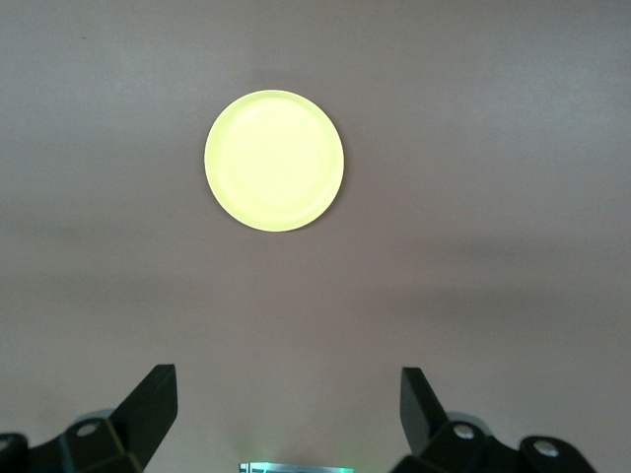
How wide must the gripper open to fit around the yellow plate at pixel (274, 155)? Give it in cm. That'd be about 18.1 centimeters.
